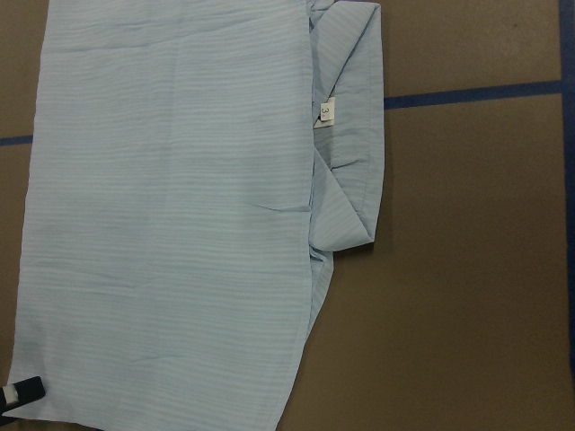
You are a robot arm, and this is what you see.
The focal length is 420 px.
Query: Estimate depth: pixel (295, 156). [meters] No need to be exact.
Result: The depth is 0.36 meters.
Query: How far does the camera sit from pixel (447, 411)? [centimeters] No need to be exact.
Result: Around 29 centimeters.
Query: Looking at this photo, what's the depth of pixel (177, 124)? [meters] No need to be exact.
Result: Maybe 0.41 meters.
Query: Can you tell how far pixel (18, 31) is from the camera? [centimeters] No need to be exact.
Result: Depth: 53 centimeters.
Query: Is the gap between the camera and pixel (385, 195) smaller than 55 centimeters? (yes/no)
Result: Yes
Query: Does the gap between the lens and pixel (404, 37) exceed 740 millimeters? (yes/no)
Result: No
